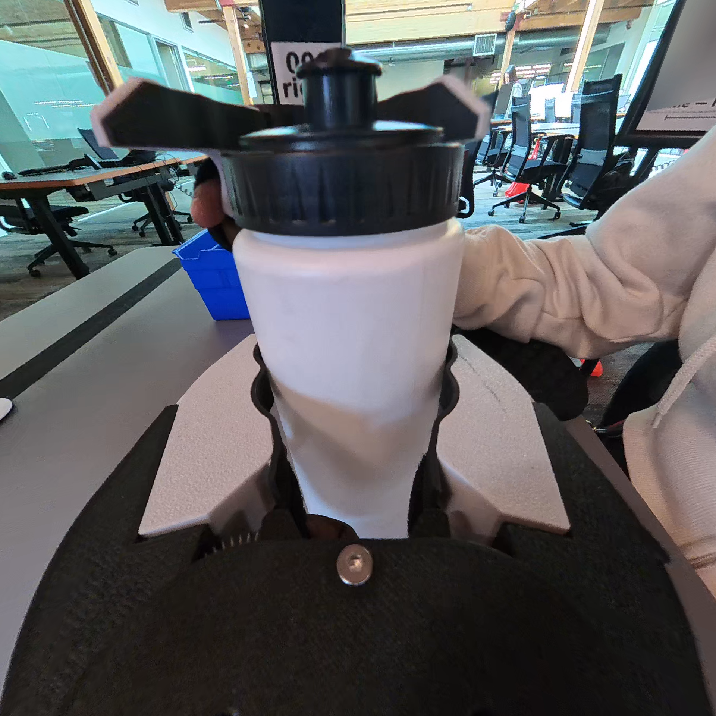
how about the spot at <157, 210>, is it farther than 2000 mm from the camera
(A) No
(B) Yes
(B)
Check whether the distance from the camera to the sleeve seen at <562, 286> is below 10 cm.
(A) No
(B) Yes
(A)
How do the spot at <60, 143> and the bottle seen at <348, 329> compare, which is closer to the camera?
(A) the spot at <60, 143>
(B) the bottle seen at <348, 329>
(B)
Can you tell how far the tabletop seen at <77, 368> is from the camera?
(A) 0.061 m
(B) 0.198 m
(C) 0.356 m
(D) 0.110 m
(C)
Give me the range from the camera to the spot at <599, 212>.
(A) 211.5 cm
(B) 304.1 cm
(A)
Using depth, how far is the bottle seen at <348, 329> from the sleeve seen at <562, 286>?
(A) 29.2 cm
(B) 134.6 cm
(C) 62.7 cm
(A)
